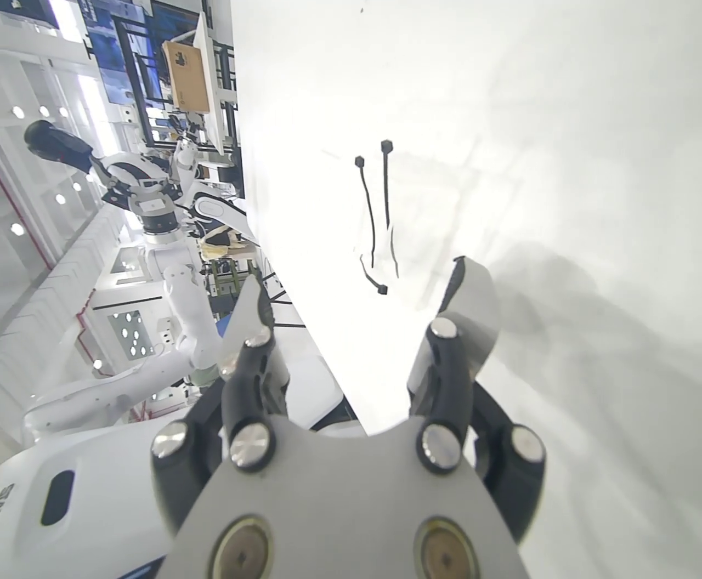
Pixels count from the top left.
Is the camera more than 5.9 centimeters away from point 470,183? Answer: Yes
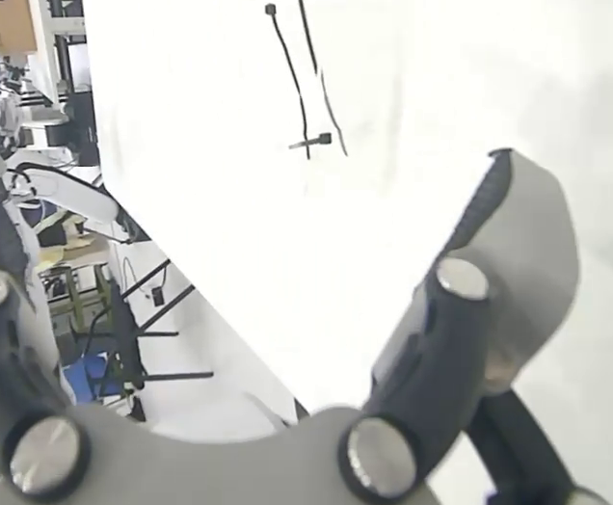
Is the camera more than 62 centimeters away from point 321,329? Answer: No
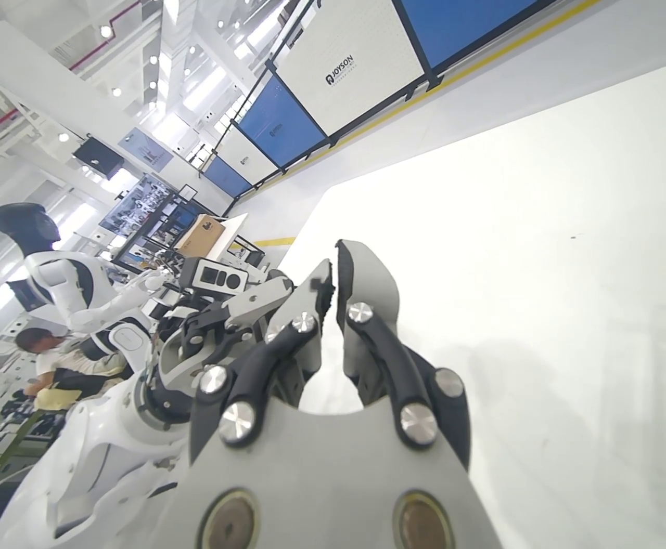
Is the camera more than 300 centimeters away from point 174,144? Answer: Yes
